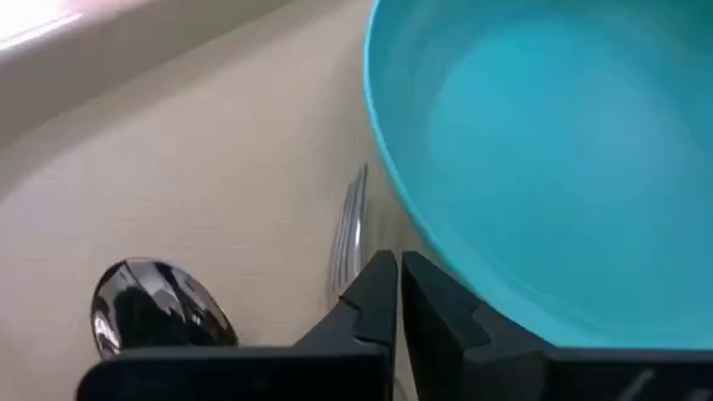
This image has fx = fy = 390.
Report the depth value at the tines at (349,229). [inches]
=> 6.5 inches, roughly.
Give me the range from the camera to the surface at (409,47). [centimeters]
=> Somewhere near 18.5 centimeters.
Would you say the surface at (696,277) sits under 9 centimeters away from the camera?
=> No
